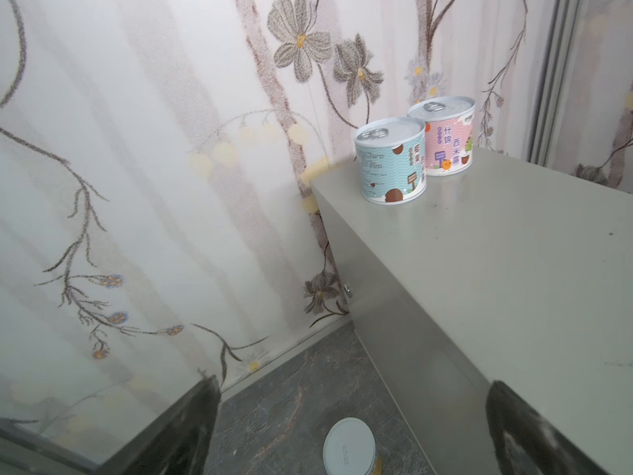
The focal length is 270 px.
distance from camera to the spot at pixel 187,123 - 15.5in
the spot at pixel 269,110 z-depth - 16.7in
range to the spot at pixel 158,108 - 14.8in
the spot at pixel 64,121 camera depth - 13.7in
depth order the spot at pixel 621,178 vs the spot at pixel 562,319 - farther - the spot at pixel 621,178
lens-to-spot at pixel 264,421 distance - 20.0in
the spot at pixel 264,421 ↔ the spot at pixel 64,121 distance - 19.8in
